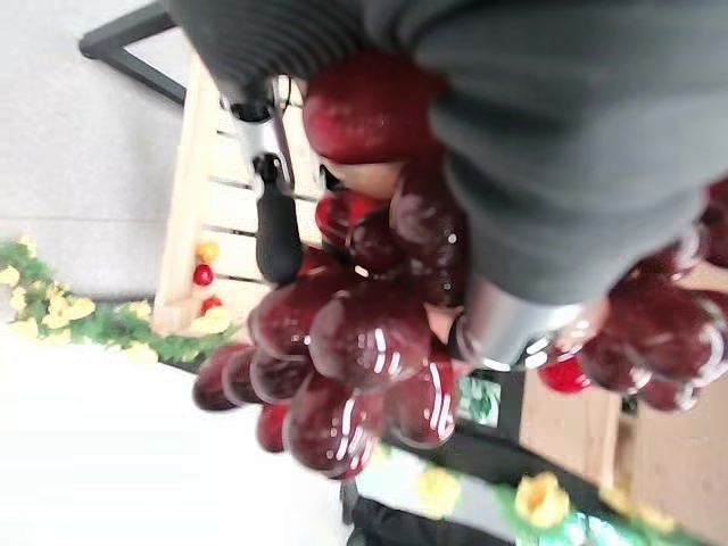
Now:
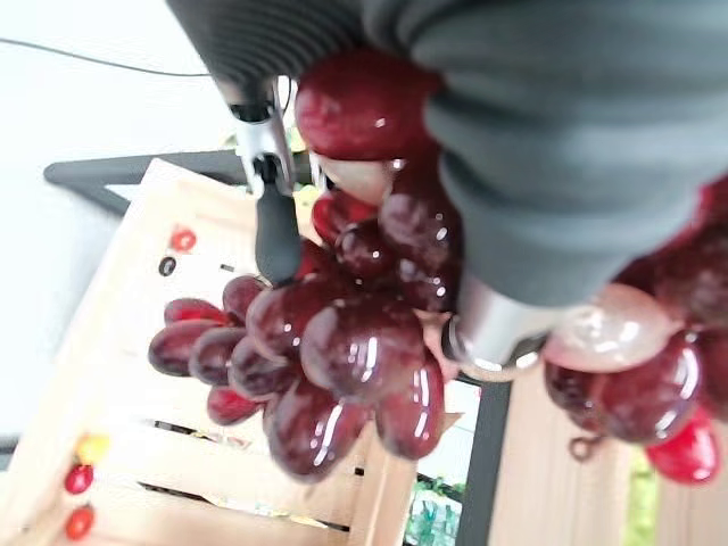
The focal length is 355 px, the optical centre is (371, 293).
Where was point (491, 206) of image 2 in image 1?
on the gripper
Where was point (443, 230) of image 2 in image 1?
moved
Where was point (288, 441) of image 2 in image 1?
moved
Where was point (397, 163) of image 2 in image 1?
moved
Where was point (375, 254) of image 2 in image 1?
moved
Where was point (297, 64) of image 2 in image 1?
on the gripper
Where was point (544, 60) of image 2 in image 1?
on the gripper
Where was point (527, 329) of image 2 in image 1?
on the gripper
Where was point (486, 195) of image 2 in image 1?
on the gripper
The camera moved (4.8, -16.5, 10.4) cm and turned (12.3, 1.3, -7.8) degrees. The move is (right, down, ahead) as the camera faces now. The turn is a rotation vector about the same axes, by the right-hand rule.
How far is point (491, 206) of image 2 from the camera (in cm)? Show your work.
In image 1: it moves with the camera, so can't triangulate
Estimated depth ≈ 5.0 cm
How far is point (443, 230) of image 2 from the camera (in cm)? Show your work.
In image 1: it moved, so can't triangulate
Estimated depth ≈ 6.9 cm
